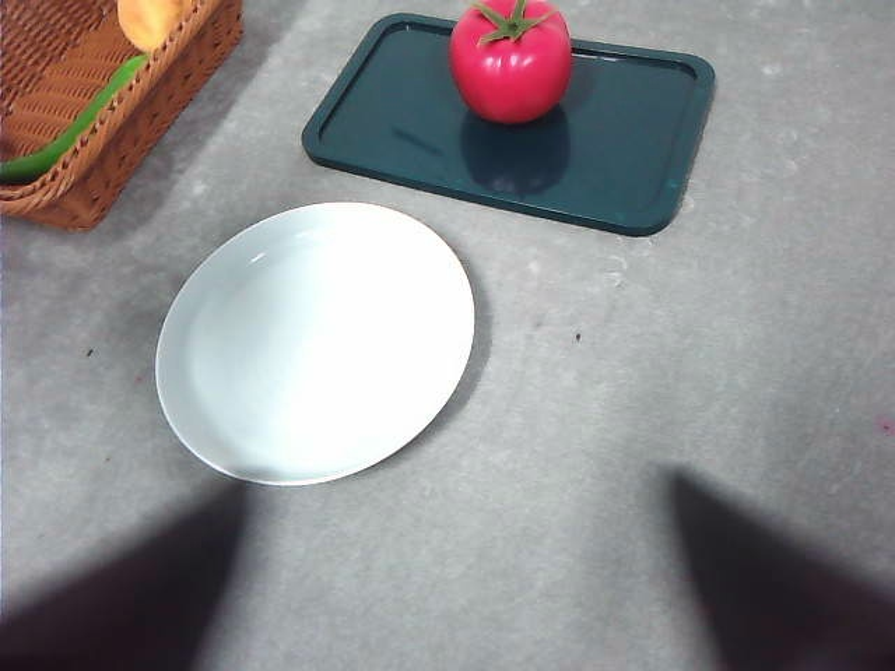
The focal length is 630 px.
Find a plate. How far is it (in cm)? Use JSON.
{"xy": [315, 343], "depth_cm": 37.6}
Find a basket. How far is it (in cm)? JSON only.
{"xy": [126, 126], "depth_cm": 43.9}
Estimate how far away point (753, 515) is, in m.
0.303
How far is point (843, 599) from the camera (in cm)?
7.5
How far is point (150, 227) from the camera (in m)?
0.442
